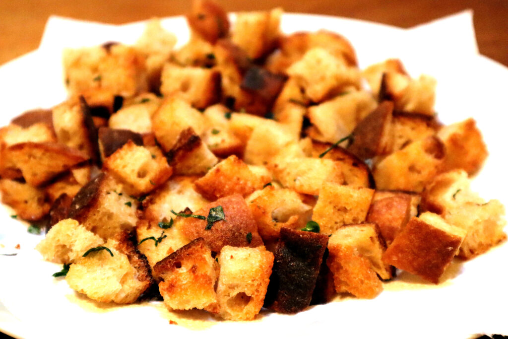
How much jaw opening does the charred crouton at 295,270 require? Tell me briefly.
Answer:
Close to 1.3 centimeters.
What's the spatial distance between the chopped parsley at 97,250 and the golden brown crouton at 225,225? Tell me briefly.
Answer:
Around 4.0 centimeters.
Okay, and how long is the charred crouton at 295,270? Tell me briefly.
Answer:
Around 2.5 centimeters, longest side.
